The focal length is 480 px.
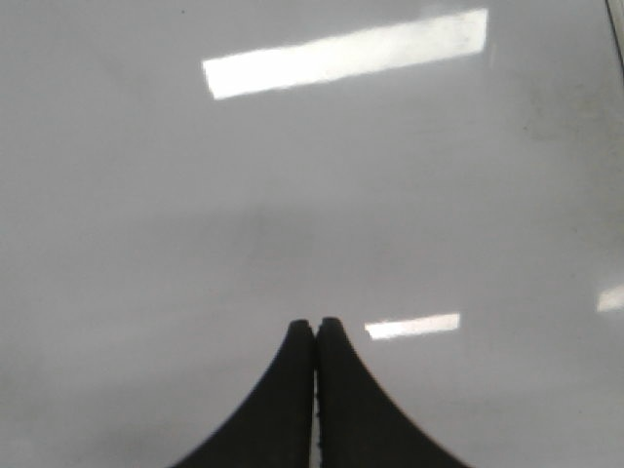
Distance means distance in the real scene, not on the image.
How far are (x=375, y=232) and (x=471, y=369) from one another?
59mm

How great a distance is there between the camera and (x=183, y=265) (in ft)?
0.597

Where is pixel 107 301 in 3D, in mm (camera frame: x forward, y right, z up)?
(182, -79, -29)

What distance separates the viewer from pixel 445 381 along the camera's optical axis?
17.1cm

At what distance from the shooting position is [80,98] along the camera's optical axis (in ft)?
0.633

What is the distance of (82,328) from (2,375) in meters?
0.035

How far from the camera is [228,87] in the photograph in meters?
0.190

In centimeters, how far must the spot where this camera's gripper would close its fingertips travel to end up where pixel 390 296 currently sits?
6.4

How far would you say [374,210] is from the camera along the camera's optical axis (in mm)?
180

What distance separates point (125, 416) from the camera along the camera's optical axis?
17.6 cm

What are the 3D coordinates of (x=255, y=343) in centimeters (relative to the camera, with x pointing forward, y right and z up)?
(17.6, -2.2, -4.4)

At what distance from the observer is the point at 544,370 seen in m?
0.169

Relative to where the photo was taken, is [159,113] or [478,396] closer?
[478,396]

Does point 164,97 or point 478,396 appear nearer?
point 478,396

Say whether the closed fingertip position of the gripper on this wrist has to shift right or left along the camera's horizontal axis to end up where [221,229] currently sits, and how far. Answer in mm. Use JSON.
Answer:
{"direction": "left", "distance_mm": 37}

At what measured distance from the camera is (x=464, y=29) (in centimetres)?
18.7

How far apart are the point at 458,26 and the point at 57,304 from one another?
0.616ft

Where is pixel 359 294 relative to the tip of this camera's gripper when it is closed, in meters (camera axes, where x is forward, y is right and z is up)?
(0.059, 0.015, 0.006)

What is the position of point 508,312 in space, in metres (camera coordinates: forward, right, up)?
(0.172, 0.069, -0.032)

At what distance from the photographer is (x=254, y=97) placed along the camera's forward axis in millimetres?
188

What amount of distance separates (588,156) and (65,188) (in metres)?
0.199

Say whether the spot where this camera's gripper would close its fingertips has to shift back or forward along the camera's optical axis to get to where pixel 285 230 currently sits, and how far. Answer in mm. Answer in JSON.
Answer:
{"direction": "forward", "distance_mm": 64}

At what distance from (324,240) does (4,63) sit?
5.92 inches

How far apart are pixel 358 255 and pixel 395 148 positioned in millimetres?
43
